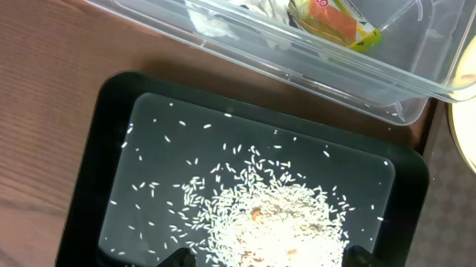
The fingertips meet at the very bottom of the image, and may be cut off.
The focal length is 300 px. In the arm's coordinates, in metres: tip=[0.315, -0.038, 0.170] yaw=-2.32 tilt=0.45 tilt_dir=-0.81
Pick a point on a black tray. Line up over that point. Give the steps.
Black tray: pixel (91, 203)
Where the gripper would land: (259, 193)
Offset right in the picture ~ -0.146 m
Offset up in the picture ~ -0.009 m
Picture right, in the arm's axes = (cos(yaw), sin(yaw)) = (cos(-2.32), sin(-2.32)) = (-0.681, -0.732)
Picture up, in the arm's axes = (-sin(yaw), cos(yaw)) = (0.732, -0.681)
Move = offset right * picture right + offset up * picture up = -0.146 * (-0.681, -0.732) + (-0.009) * (0.732, -0.681) = (0.093, 0.113) m
Target = tip + move = (0.315, -0.038) + (0.093, 0.113) = (0.408, 0.075) m
Length of the move = sqrt(0.093**2 + 0.113**2) = 0.146 m
Lined up to begin with (within 0.02 m)? 0.146 >= 0.02, so no
